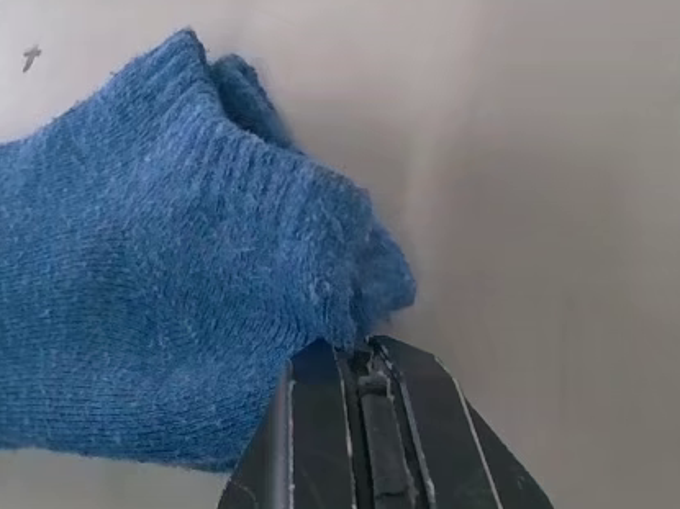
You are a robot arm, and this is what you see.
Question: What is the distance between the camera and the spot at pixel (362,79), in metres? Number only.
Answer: 0.146

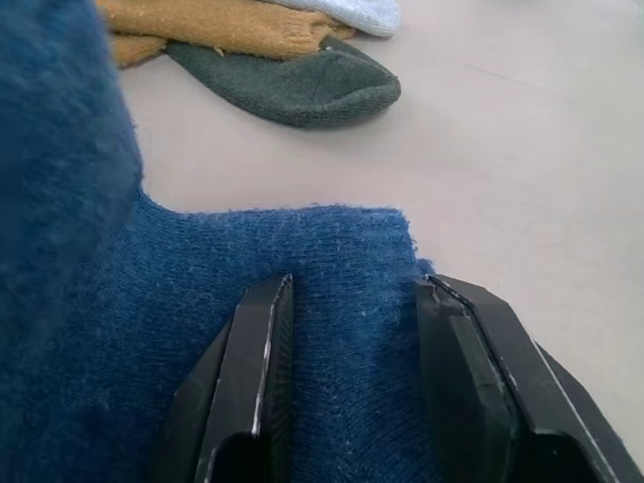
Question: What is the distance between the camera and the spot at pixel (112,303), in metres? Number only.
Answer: 0.089

